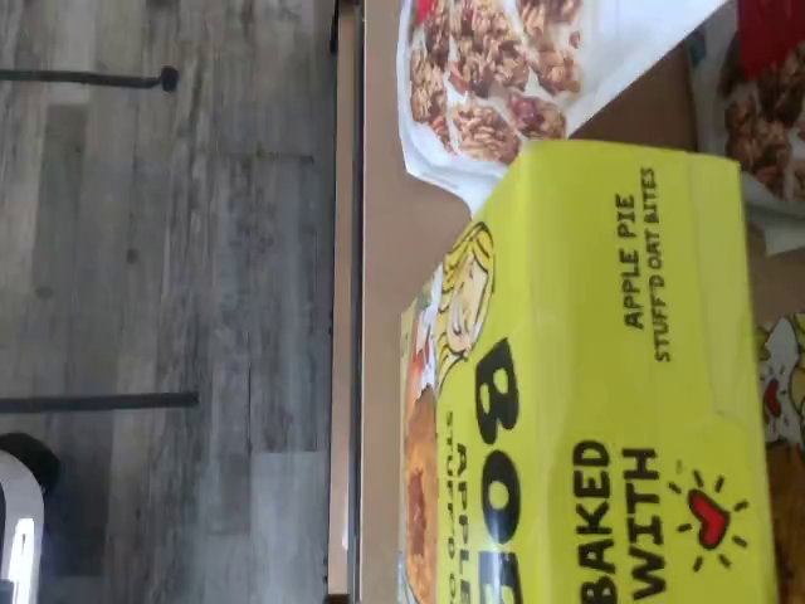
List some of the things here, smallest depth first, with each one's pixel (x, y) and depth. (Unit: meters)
- yellow cardboard box: [581, 410], 0.144 m
- white granola bag: [478, 81], 0.248 m
- white granola bag: [760, 122], 0.294 m

